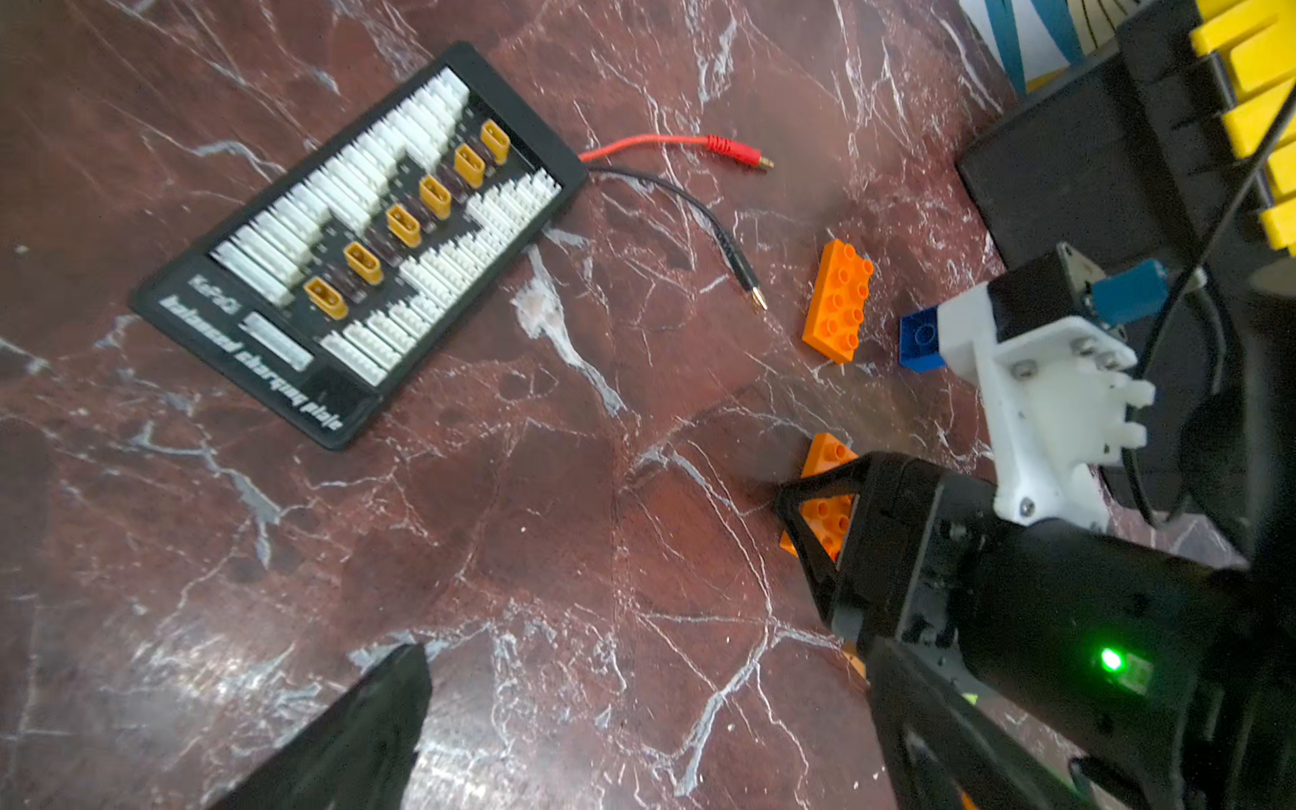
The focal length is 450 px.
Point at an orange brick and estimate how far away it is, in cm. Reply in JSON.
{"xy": [834, 318], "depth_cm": 26.4}
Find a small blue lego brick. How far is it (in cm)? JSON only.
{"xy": [920, 339], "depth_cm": 29.1}
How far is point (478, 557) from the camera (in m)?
0.175
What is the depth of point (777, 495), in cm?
23.9
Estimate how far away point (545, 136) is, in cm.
18.8
